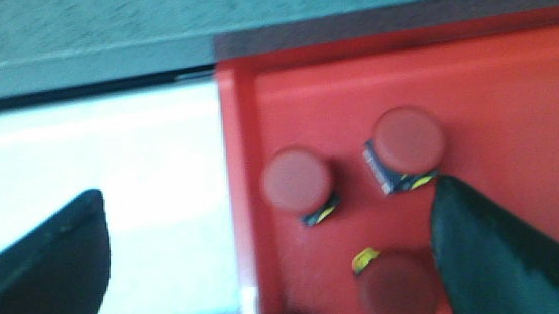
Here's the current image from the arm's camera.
To bring the tool in line with the red tray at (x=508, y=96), nudge it right.
The red button at (x=298, y=178) sits fifteen centimetres from the gripper's fingertips.
